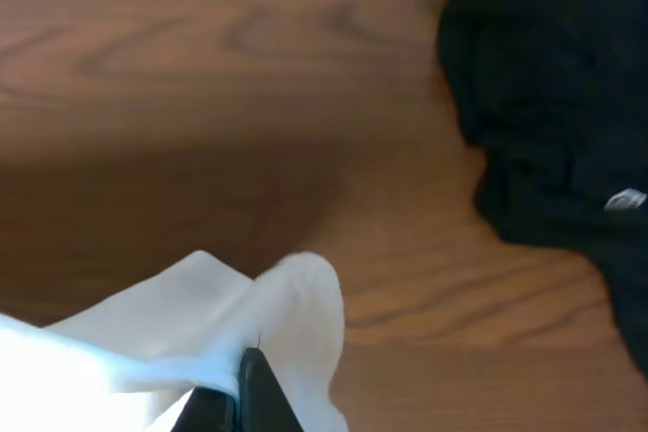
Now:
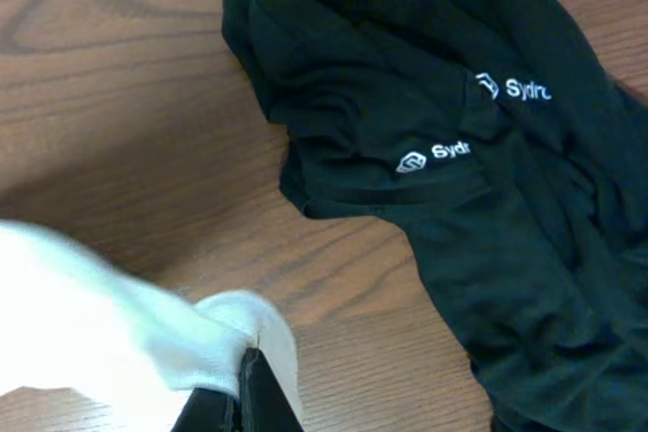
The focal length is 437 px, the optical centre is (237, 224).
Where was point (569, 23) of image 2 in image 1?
out of view
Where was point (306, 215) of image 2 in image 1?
[501, 235]
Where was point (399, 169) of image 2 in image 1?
[607, 206]
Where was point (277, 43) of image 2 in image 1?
[499, 74]
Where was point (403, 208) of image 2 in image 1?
[609, 246]
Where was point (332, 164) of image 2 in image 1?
[540, 189]
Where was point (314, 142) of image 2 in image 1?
[523, 167]
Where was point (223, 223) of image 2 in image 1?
[410, 231]
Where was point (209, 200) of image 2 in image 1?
[399, 208]
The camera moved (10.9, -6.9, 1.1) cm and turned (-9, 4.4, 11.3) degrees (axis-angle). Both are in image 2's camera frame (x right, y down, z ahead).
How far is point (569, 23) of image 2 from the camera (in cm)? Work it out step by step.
Same point in image 1: out of view, so can't triangulate
Depth ≈ 28.2 cm
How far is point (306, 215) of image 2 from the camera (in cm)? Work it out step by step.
Same point in image 1: (501, 235)
Lens distortion: small
With the camera's turn undone = (501, 235) rotated by (9, -4.4, -11.3) degrees = (452, 120)
Shift in x = 452 - 306 = 146 px
Pixels from centre = 452 - 237 = 215 px
Depth = (focal length × move right - pixels from centre × move ahead) / shift = (437 × 10.9 - 215 × 1.1) / 146 = (4763.3 - 236.5) / 146 = 4526.8 / 146 = 31.0 cm
